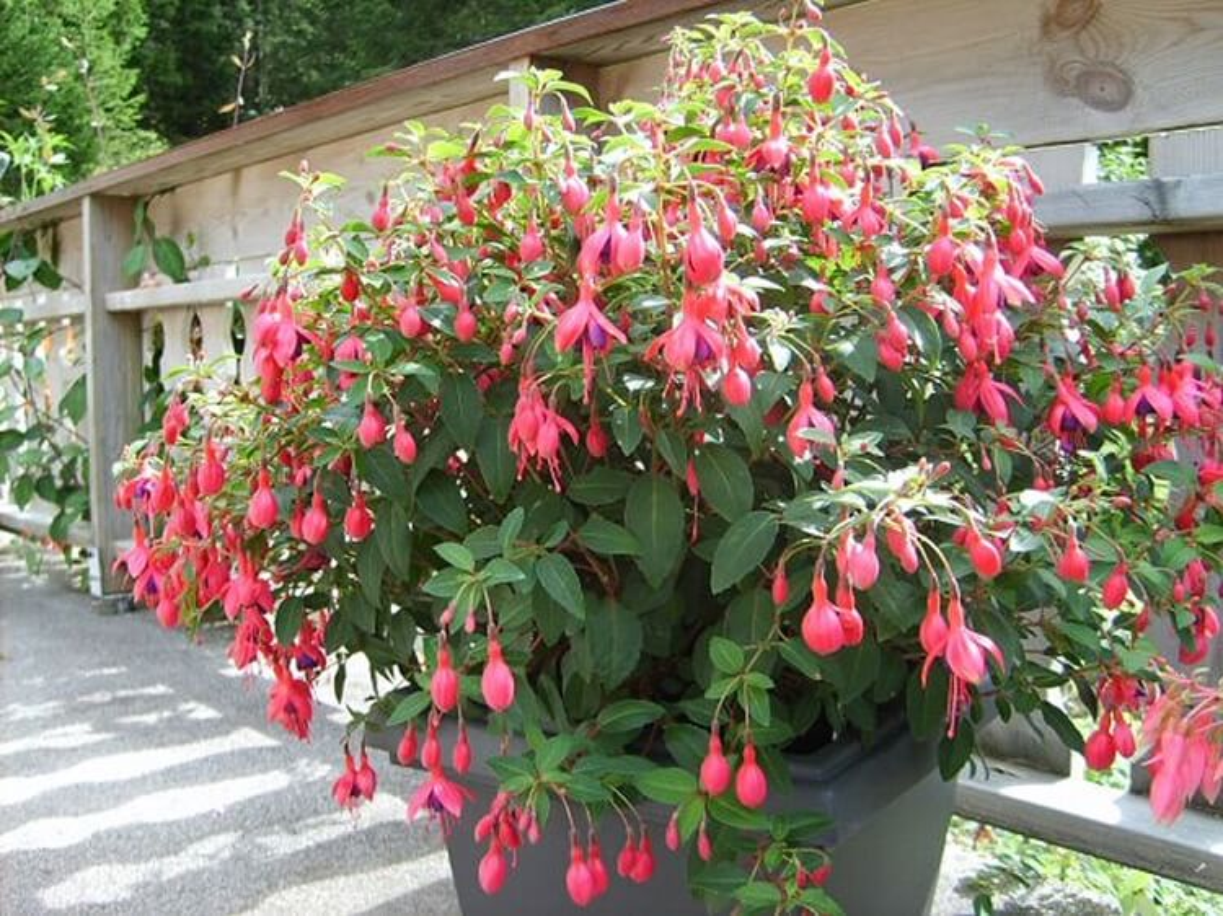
Say the depth of the green leaf at (656, 527). Use centimetres.
116 cm
What depth does the camera see the pink fuchsia flower at (586, 331) at in centimetres?
108 cm
Report the point-to-point distance between the green leaf at (656, 527) and the pink fuchsia flower at (586, 331). Use centimetres.
14 cm
What's the range from the camera to the gray plastic planter in centimetres?
122 cm
